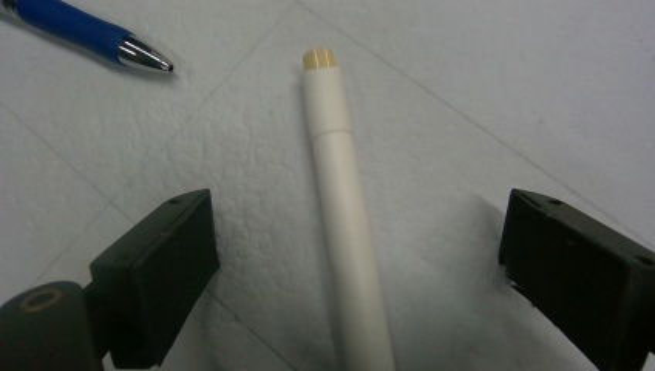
<question>Estimate the distance between the camera and the white pen seen at (343,209).</question>
<answer>From where the picture was taken, the white pen seen at (343,209) is about 9.7 cm away.</answer>
<question>Could you work out the distance between the white pen seen at (343,209) and the spot at (323,139)?</question>
<answer>Taking depth into account, the white pen seen at (343,209) and the spot at (323,139) are 2.2 cm apart.</answer>
<question>depth of the spot at (237,124)</question>
<answer>In this image, the depth of the spot at (237,124) is roughly 11.2 cm.</answer>
<question>From where this photo was taken, how far away is the spot at (431,333)?</question>
<answer>By my estimate, the spot at (431,333) is 9.8 cm from the camera.</answer>
<question>How far do you reckon the spot at (166,337) is from the spot at (305,274)?</question>
<answer>The straight-line distance between the spot at (166,337) and the spot at (305,274) is 4.4 cm.</answer>
